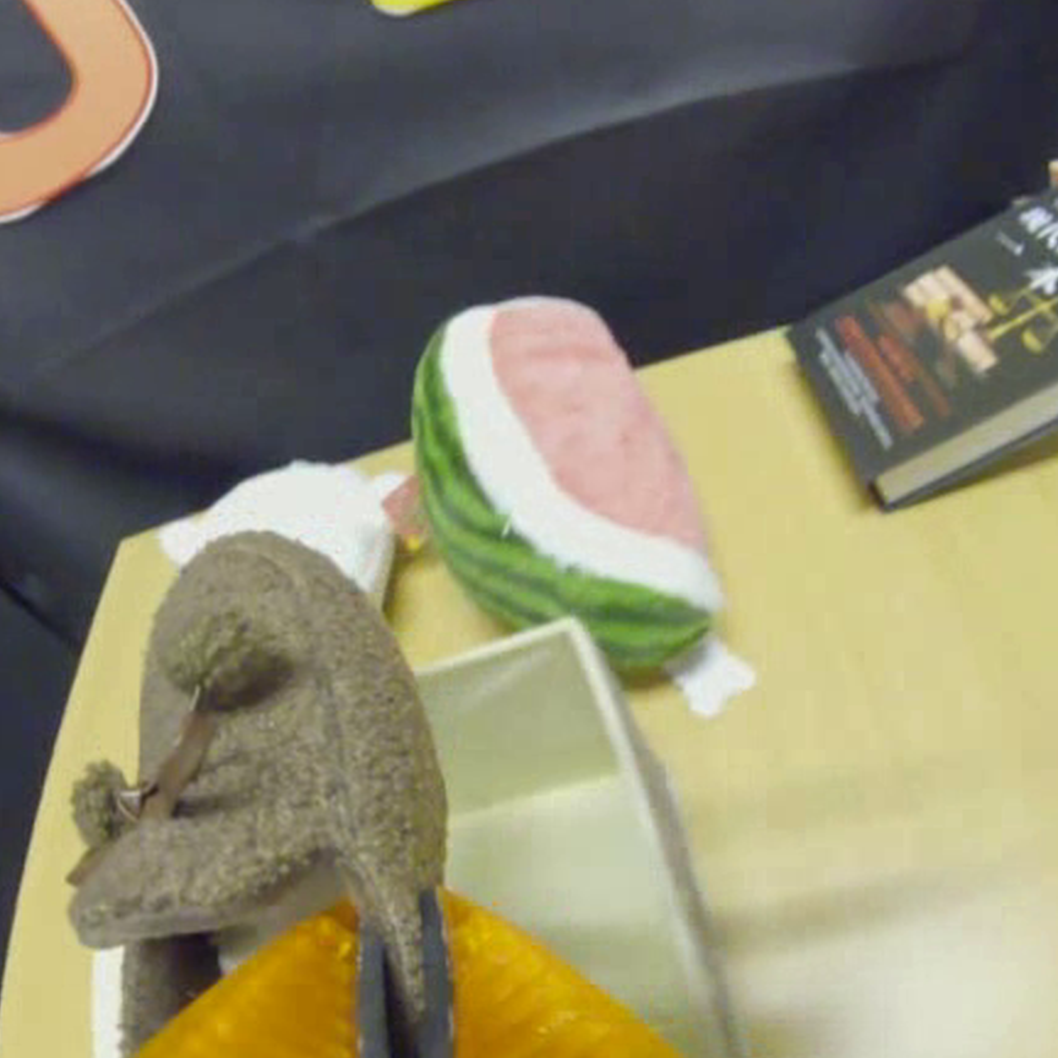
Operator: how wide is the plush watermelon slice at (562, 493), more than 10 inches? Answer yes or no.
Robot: no
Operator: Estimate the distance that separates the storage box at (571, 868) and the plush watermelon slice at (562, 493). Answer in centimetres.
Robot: About 20.5 centimetres.
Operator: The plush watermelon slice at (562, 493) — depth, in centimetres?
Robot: 37.3 centimetres, roughly.
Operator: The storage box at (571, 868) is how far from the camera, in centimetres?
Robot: Roughly 33.9 centimetres from the viewpoint.
